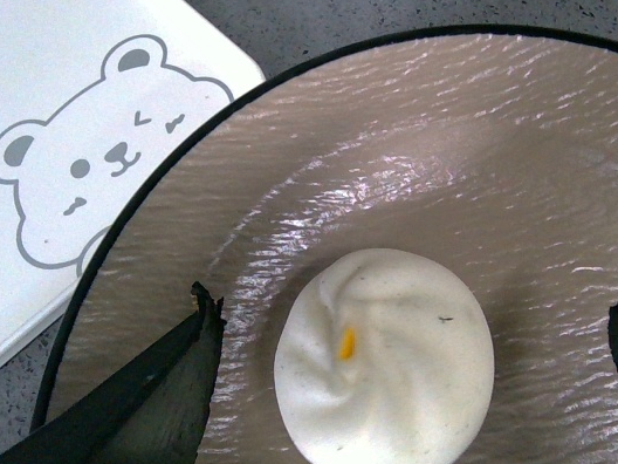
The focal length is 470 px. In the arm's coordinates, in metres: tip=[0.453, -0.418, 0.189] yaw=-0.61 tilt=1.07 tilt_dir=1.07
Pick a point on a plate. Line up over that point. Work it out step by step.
Plate: at (564, 168)
Going straight down, the gripper lands at: (411, 328)
Offset right in the picture ≈ 0.048 m
Offset up in the picture ≈ 0.055 m
Picture right, in the arm's axes = (cos(yaw), sin(yaw)) = (cos(-0.61), sin(-0.61)) = (0.820, -0.573)
Picture up, in the arm's axes = (-sin(yaw), cos(yaw)) = (0.573, 0.820)
Move = offset right * picture right + offset up * picture up = 0.048 * (0.820, -0.573) + 0.055 * (0.573, 0.820) = (0.071, 0.018) m
Goal = tip + move = (0.453, -0.418) + (0.071, 0.018) = (0.524, -0.400) m
Length of the move = sqrt(0.071^2 + 0.018^2) = 0.073 m
Already lined up (within 0.02 m)? 0.073 >= 0.02, so no
